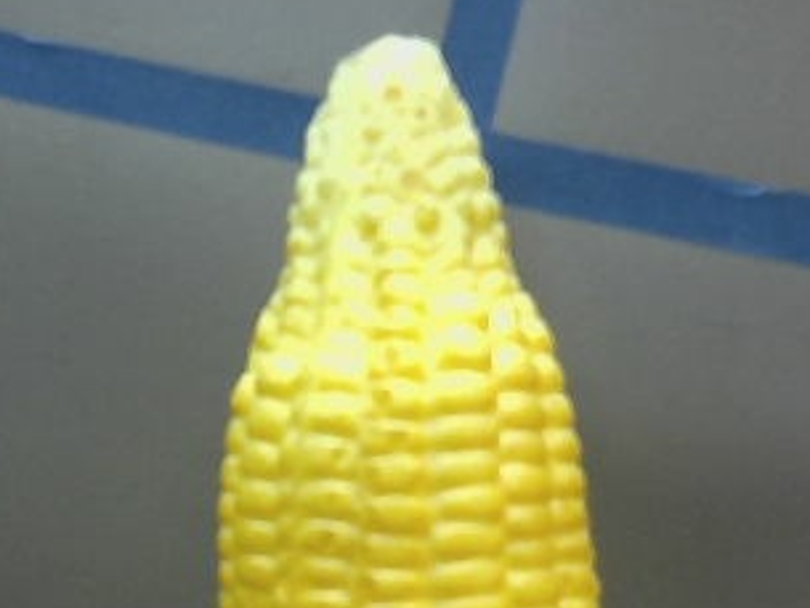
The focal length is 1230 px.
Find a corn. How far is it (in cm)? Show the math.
Position in the image: (405, 529)
Endpoints: (221, 542), (590, 542)
Size in pixels = 590 - 221 = 369 px
Actual size ≈ 4.0 cm
Distance = focal length × actual size / size in pixels = 1230 × 4.0 / 369 = 13.3 cm
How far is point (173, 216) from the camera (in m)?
0.19
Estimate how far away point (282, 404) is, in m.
0.13
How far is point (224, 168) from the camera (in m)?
0.18
